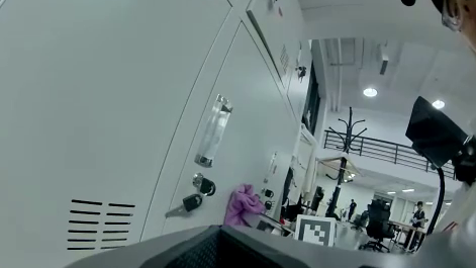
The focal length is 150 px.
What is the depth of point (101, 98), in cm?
10.8
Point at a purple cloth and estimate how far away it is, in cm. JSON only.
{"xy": [244, 200], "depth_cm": 30.4}
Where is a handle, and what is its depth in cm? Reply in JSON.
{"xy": [221, 110], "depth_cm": 23.2}
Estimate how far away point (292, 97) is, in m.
0.507
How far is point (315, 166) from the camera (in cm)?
135.9
